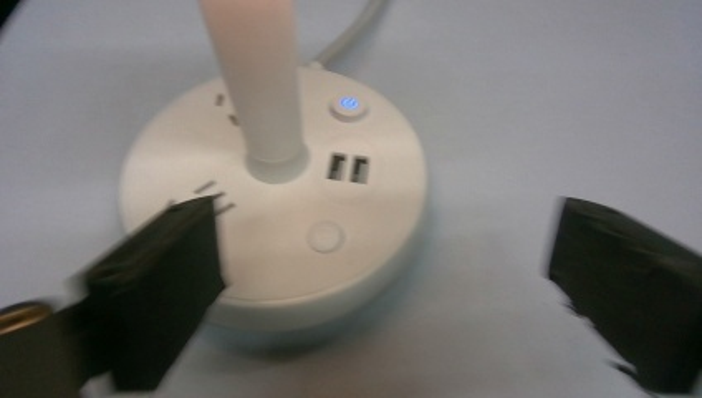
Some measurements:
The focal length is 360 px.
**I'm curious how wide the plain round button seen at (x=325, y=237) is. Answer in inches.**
~0.5 in

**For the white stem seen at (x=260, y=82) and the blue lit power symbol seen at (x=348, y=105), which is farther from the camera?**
the blue lit power symbol

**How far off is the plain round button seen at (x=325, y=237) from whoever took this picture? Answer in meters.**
~0.123 m

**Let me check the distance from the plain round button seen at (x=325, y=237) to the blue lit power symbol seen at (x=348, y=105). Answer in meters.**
~0.063 m

